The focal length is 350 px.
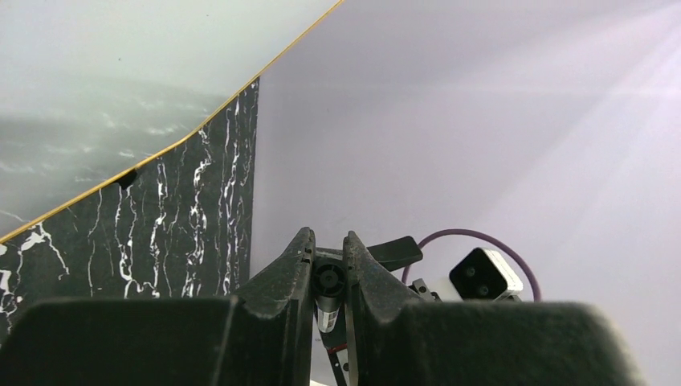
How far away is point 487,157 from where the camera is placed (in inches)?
28.87

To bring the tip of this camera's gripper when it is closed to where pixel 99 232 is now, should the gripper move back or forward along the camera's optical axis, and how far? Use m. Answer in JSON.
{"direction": "forward", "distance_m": 0.191}

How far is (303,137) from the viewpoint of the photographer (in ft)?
2.57

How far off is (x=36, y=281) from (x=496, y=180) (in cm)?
74.5

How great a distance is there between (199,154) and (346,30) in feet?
1.51

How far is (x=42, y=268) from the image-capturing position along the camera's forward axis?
0.923ft

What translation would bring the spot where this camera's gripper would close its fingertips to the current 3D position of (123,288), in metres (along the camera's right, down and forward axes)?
(-0.227, 0.082, 0.225)

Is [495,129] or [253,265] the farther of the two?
[253,265]

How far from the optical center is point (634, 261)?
2.231ft

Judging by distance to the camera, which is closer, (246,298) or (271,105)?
(246,298)

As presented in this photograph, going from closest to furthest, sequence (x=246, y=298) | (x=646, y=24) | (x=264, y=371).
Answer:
(x=264, y=371) < (x=246, y=298) < (x=646, y=24)

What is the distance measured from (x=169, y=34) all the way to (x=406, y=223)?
661mm

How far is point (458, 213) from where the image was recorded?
739 mm

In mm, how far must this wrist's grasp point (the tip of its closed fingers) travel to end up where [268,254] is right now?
674

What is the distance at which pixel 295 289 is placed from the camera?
0.275 ft

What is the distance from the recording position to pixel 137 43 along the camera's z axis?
131mm

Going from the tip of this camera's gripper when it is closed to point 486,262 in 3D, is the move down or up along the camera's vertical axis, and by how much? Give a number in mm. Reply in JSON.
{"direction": "down", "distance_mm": 35}

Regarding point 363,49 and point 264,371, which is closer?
point 264,371

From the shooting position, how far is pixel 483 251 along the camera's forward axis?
0.28m

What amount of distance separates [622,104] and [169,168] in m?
0.84

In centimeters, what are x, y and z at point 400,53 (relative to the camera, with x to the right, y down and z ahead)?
(14.6, -31.5, 76.2)

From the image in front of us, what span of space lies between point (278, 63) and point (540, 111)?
57.8 centimetres

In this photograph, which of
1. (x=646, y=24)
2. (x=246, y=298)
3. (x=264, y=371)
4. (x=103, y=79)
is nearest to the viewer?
(x=264, y=371)

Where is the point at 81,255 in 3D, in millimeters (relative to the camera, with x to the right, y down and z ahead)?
(-235, 55, 319)

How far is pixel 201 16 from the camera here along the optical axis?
6.04 inches

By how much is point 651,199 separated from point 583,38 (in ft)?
1.15

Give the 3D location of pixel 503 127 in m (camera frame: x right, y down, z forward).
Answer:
(0.357, -0.146, 0.729)
